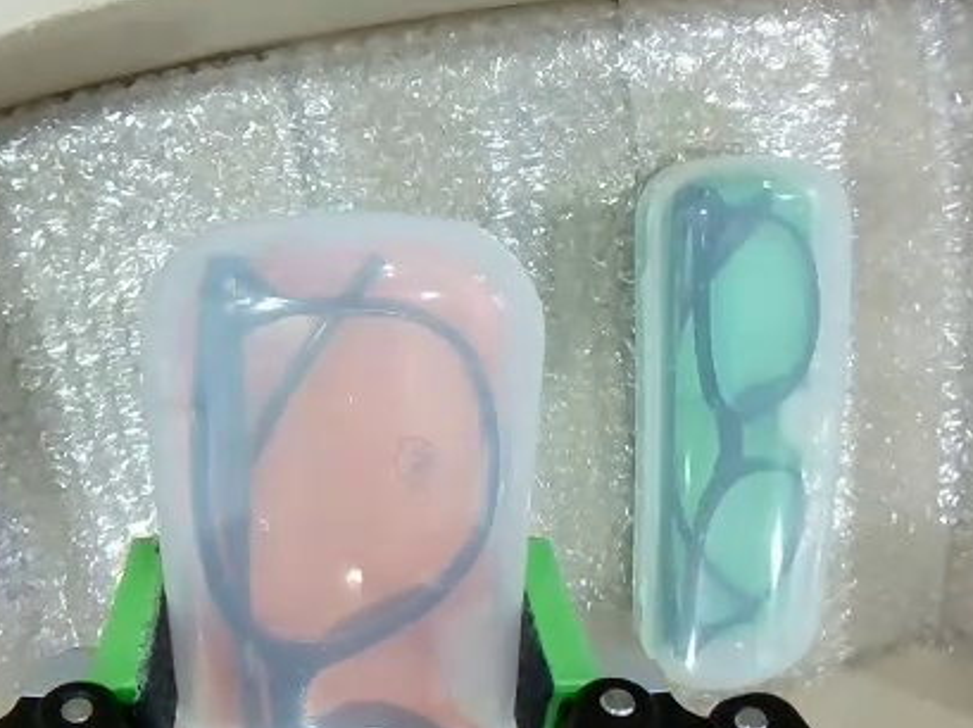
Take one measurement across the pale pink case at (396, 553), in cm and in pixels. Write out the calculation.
Physical size ≈ 5.6 cm
Edges: (162, 553), (524, 553)
Size in pixels = 524 - 162 = 362 px
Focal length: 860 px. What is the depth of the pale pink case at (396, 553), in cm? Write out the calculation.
Distance from the camera = focal length · physical size / size in pixels = 860 · 5.6 / 362 = 13.3 cm
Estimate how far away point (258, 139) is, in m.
0.228
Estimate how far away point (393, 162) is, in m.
0.233
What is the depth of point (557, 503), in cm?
26.3
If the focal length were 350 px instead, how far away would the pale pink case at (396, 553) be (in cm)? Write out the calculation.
Distance from the camera = focal length · physical size / size in pixels = 350 · 5.6 / 362 = 5.4 cm
